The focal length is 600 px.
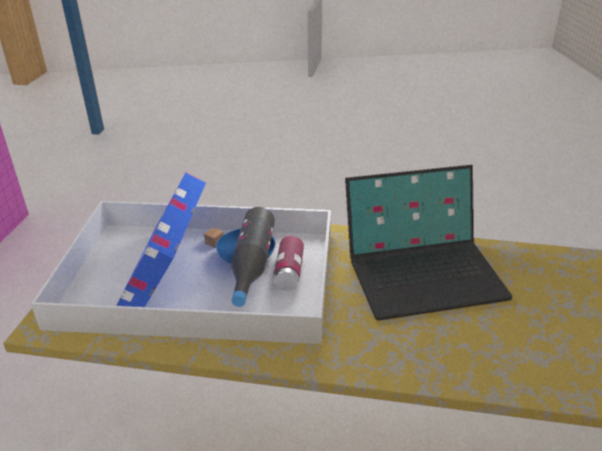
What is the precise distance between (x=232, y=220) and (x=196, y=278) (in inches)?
8.39

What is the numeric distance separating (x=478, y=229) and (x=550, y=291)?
1280 mm

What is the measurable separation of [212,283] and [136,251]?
24.0 centimetres

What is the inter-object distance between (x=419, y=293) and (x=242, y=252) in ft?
1.359

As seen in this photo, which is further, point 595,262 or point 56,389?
point 56,389

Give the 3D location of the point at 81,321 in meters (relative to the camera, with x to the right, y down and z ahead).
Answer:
(-0.460, 0.202, 1.288)

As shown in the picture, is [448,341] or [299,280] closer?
[448,341]

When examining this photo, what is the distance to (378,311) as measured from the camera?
1327 millimetres

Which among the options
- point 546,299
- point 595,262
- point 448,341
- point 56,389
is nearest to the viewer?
point 448,341

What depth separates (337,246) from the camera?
1548 millimetres

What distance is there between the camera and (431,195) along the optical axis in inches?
58.61

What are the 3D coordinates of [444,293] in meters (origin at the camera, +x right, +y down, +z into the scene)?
(0.330, 0.155, 1.375)

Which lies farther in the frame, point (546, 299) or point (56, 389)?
point (56, 389)

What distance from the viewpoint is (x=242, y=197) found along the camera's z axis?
9.483 feet

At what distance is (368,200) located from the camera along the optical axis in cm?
146.3

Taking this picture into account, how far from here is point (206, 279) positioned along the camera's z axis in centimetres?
144.1

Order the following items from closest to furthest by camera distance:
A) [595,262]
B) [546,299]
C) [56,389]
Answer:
[546,299]
[595,262]
[56,389]

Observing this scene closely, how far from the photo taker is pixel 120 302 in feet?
4.334

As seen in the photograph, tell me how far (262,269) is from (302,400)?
2.315 ft

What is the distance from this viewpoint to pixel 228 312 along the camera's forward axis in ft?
4.066

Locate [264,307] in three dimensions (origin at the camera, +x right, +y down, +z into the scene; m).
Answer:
(-0.081, 0.184, 1.358)

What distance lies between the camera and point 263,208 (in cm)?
148.5

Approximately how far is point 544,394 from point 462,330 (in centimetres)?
21.2
